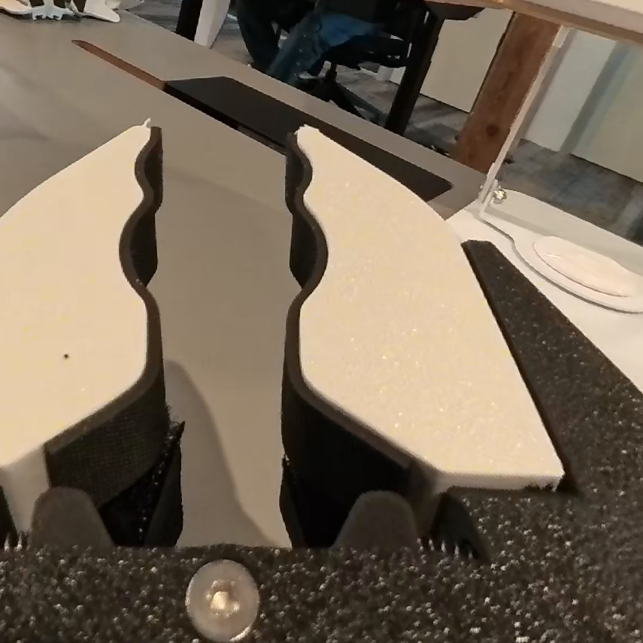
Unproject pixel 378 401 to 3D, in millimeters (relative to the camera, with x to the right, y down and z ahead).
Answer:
(6, 8, 74)

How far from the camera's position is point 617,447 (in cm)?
7.4

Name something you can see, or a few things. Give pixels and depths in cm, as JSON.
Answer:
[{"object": "white stand", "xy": [635, 322], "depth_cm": 39.5}]

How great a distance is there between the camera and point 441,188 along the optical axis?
1.625 ft

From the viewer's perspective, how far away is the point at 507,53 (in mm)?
2278

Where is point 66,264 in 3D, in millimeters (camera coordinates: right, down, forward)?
(-37, -8, 83)

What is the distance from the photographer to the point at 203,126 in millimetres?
448

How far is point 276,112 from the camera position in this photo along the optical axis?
1.729ft

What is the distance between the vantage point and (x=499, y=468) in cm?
7.1

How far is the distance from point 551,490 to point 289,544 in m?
0.142

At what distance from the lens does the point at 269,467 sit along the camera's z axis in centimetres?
21.9

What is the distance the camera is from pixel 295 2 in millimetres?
2020
